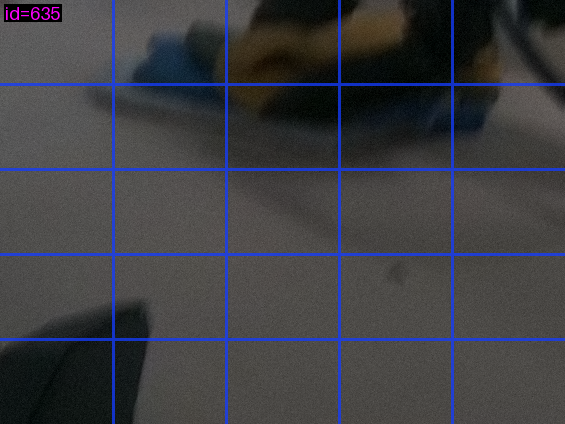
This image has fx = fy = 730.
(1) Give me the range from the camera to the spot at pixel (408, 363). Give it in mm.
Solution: around 224 millimetres
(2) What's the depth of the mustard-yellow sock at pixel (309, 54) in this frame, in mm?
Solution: around 359 millimetres
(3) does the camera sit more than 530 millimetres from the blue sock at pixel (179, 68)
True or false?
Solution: false
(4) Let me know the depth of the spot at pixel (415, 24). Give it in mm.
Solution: around 319 millimetres
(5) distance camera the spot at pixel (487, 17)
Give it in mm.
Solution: around 310 millimetres
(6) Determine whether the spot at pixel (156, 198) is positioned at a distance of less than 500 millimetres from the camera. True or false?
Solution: true
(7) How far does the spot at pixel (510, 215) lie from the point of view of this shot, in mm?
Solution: around 309 millimetres
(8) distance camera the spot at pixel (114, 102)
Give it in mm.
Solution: around 412 millimetres
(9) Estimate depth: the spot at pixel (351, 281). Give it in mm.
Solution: around 265 millimetres
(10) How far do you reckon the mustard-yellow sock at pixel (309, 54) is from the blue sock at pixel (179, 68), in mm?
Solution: around 91 millimetres
